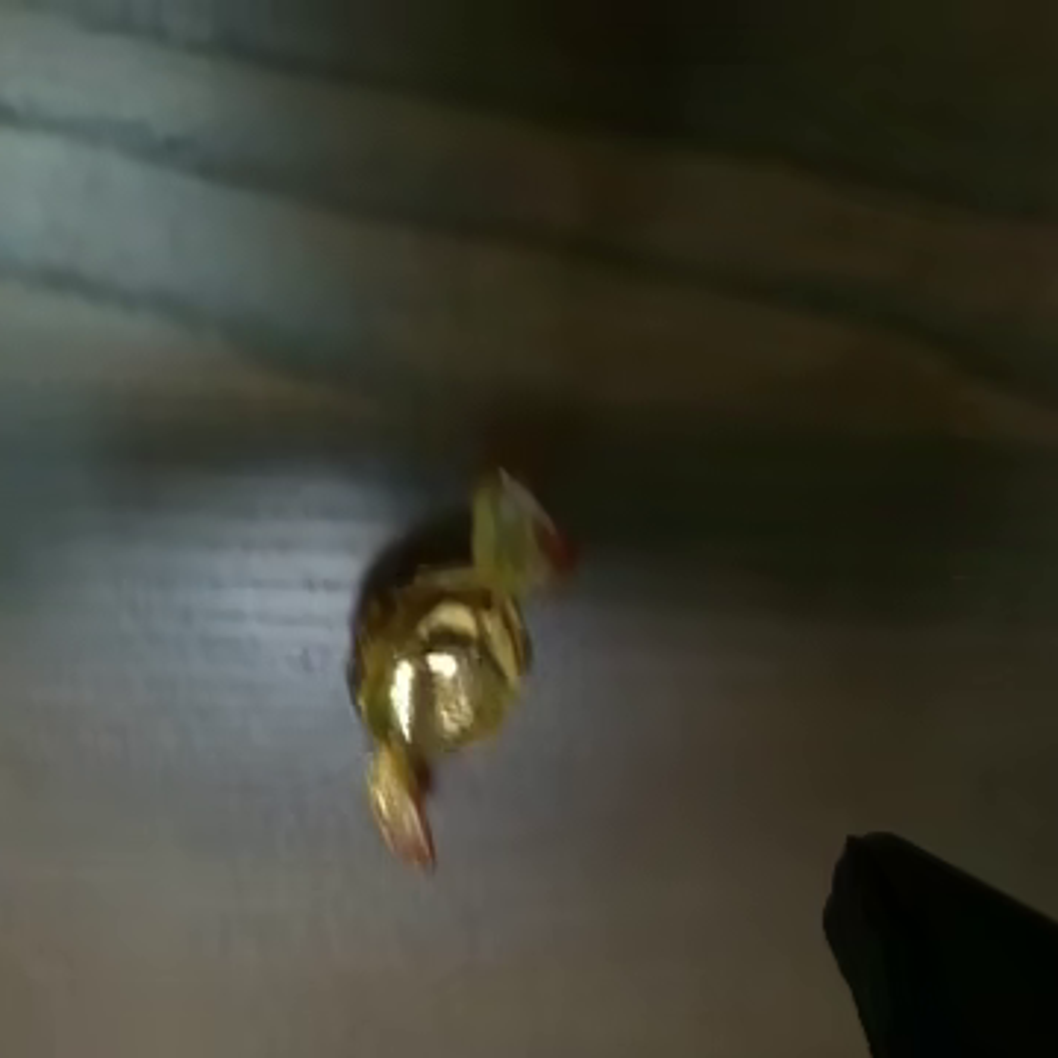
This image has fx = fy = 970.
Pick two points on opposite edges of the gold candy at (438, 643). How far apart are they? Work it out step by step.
Actual span ≈ 4.5 cm
Edge pixels: (367, 779), (522, 485)
Apparent span = sqrt((522 - 367)^2 + (779 - 485)^2) = 332 px
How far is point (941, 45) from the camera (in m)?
0.104
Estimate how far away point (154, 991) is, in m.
0.160
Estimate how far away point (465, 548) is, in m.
0.127
